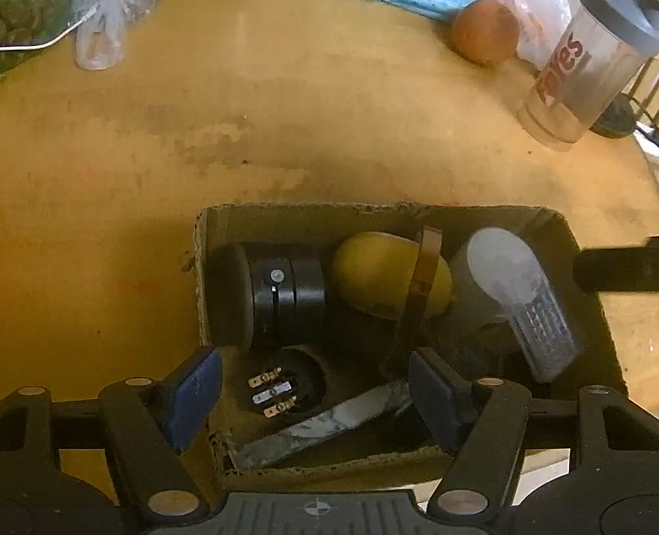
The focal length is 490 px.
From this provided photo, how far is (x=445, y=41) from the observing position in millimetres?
520

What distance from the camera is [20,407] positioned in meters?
0.082

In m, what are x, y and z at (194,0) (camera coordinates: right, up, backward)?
(-0.143, 0.283, -0.450)

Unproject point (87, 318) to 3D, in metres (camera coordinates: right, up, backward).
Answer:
(-0.146, -0.032, -0.269)

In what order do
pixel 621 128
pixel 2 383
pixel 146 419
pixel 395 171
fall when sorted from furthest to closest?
pixel 621 128, pixel 395 171, pixel 2 383, pixel 146 419

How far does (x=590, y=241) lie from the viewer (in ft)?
1.353

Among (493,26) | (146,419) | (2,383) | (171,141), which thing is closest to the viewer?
(146,419)

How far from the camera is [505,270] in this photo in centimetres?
27.7

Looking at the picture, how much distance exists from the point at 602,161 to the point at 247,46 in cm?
40.6

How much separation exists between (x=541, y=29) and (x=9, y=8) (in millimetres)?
584

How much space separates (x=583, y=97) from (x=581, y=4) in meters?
0.091

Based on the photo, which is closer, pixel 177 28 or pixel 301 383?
pixel 301 383

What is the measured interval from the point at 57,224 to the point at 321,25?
1.122 ft

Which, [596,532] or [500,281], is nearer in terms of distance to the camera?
[596,532]

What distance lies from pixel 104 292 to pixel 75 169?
0.345ft

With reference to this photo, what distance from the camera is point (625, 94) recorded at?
2.341 ft

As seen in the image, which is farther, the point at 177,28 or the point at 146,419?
the point at 177,28

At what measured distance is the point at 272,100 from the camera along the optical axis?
39.7 centimetres

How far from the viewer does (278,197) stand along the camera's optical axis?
0.348m

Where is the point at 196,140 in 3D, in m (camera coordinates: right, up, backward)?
(-0.101, 0.097, -0.355)

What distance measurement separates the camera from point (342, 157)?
38.3cm

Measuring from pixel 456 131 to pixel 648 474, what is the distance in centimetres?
41.4

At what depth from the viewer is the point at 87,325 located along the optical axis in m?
0.267
